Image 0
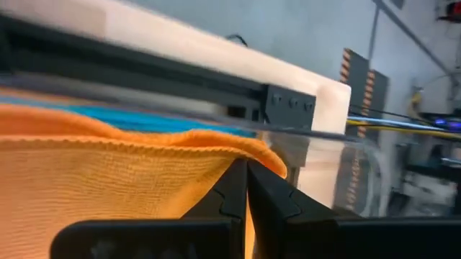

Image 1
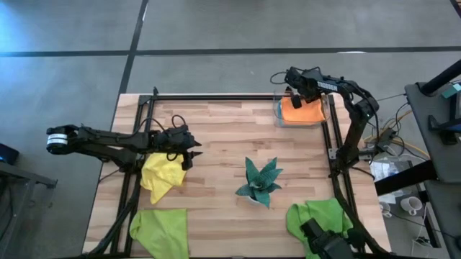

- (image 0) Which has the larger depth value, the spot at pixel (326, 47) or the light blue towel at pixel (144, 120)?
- The spot at pixel (326, 47).
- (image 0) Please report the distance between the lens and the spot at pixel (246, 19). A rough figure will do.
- 122 cm.
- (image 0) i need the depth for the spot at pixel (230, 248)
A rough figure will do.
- 3 cm.
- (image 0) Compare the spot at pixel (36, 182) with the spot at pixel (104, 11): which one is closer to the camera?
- The spot at pixel (36, 182).
